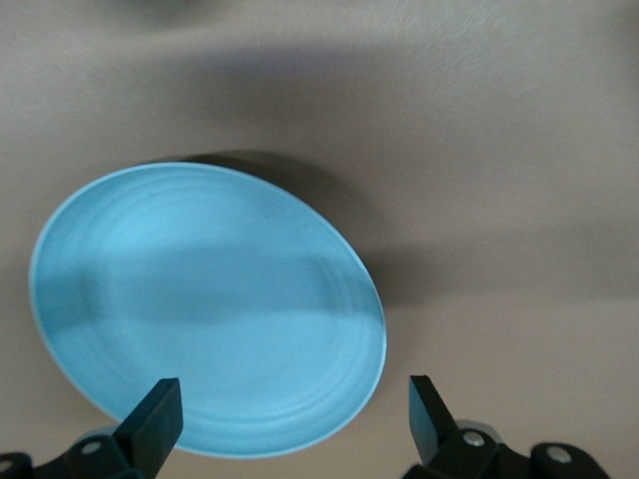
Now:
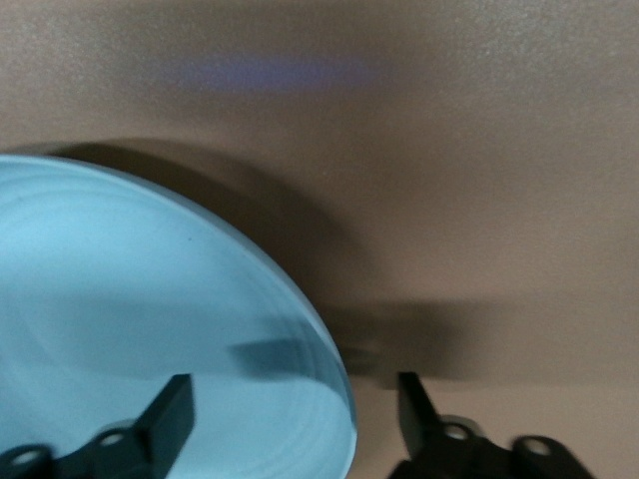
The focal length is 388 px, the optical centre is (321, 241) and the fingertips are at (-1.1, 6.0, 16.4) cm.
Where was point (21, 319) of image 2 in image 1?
[139, 287]
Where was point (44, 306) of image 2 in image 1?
[157, 275]
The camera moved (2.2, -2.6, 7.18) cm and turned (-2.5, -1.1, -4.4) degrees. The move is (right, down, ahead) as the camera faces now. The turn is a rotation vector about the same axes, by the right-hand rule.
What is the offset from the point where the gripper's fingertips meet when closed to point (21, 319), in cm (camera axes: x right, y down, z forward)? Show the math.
Match in image 1: (139, 287)
Lens distortion: small
Corrected for the turn = (139, 287) rotated by (2.5, 1.1, 4.4) degrees = (146, 256)
Disparity in x = 146 - 21 = 125 px
Pixels from centre = 146 - 321 = -175 px
Depth = (focal length * move right - pixels from centre * move ahead) / disparity = (388 * 2.2 - (-175) * 7.18) / 125 = (853.6 - (-1256.5)) / 125 = 2110.1 / 125 = 16.9 cm
Right of the camera: about -13.3 cm
Down from the camera: about 3.5 cm
Offset = (right, down, depth) - fingertips = (-13.3, 3.5, 16.9) - (-1.1, 6.0, 16.4) = (-12.2, -2.5, 0.5) cm
Between the fingers? no
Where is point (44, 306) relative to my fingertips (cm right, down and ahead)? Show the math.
Match in image 1: (157, 275)
Lens distortion: small
Corrected for the turn = (157, 275) rotated by (2.5, 1.1, 4.4) degrees = (165, 246)
Disparity in x = 165 - 44 = 121 px
Pixels from centre = 165 - 321 = -156 px
Depth = (focal length * move right - pixels from centre * move ahead) / disparity = (388 * 2.2 - (-156) * 7.18) / 121 = (853.6 - (-1120.08)) / 121 = 1973.68 / 121 = 16.3 cm
Right of the camera: about -11.8 cm
Down from the camera: about 2.8 cm
Offset = (right, down, depth) - fingertips = (-11.8, 2.8, 16.3) - (-1.1, 6.0, 16.4) = (-10.7, -3.2, -0.1) cm
Between the fingers? no
